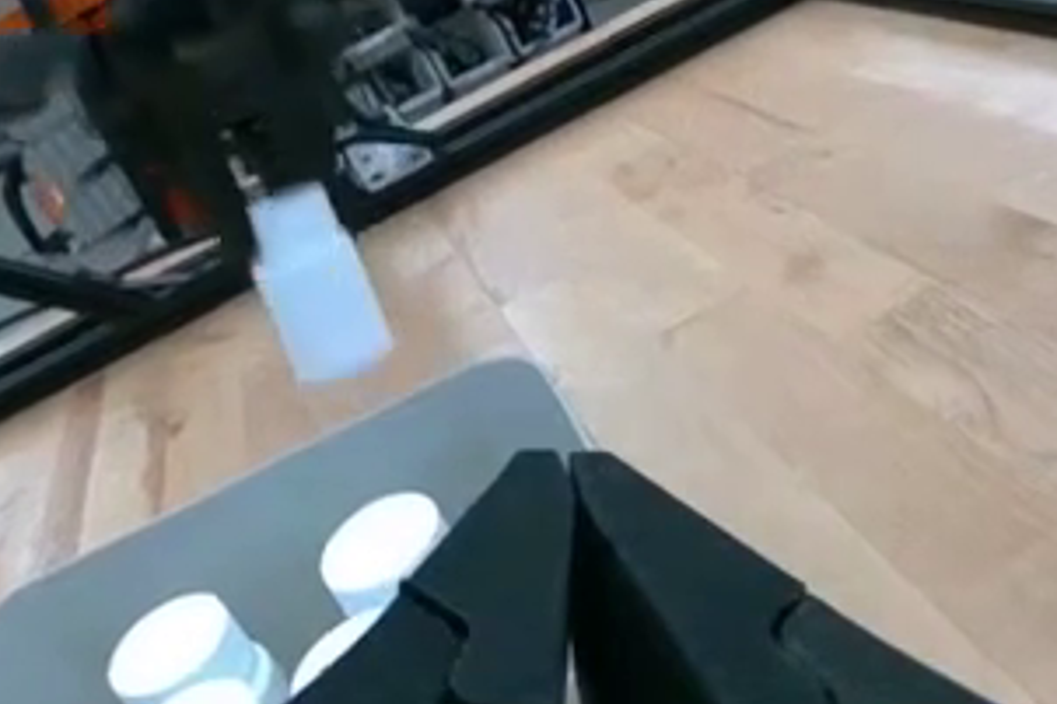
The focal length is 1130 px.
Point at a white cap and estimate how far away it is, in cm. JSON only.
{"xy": [313, 278], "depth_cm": 42.5}
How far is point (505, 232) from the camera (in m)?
0.651
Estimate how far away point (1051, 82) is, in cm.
51.4
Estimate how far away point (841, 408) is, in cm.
38.1
